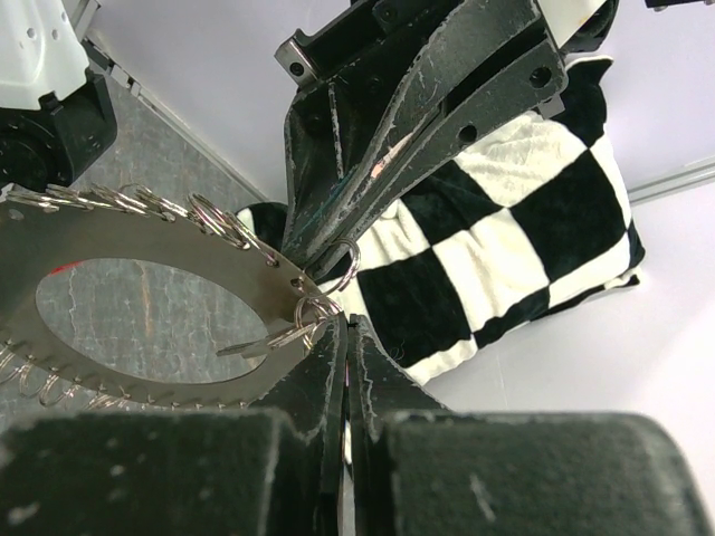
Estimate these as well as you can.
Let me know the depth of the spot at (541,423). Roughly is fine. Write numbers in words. thirty-three millimetres
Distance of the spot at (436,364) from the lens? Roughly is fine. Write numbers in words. seven hundred forty-five millimetres
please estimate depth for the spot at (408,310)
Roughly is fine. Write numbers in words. six hundred ninety-seven millimetres
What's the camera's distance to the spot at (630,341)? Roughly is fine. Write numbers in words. seven hundred ninety-four millimetres
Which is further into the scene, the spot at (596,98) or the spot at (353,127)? the spot at (596,98)
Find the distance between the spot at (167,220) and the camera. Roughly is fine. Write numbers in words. one hundred forty-three millimetres
